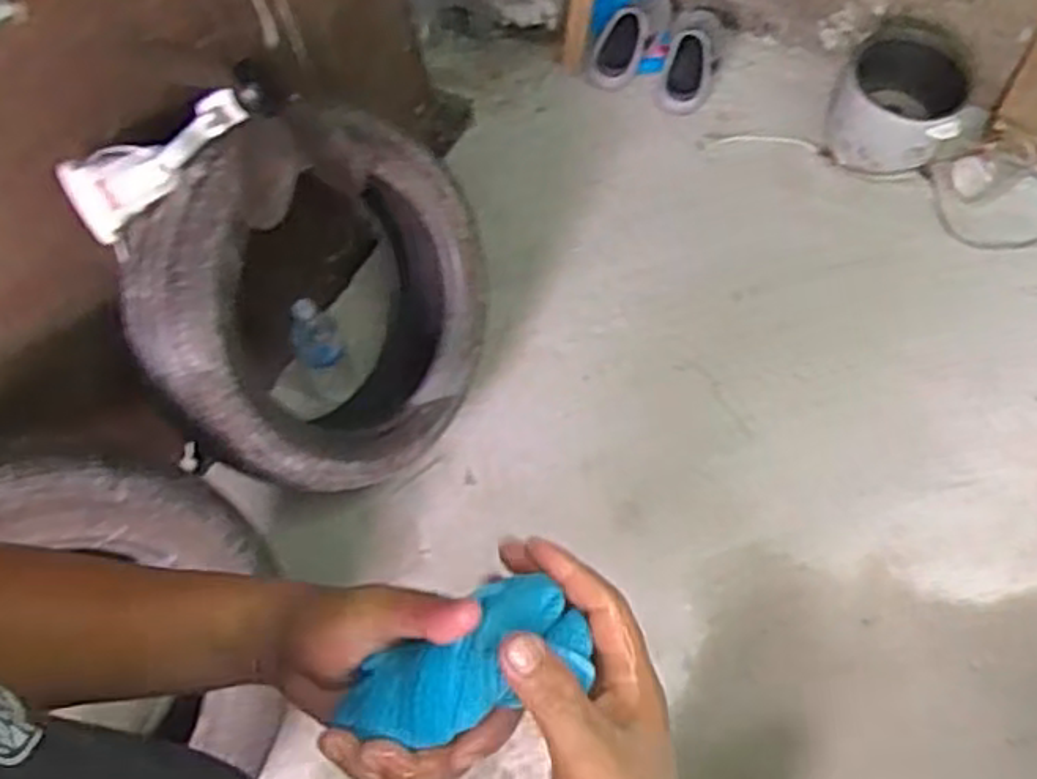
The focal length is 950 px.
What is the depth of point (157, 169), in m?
1.21
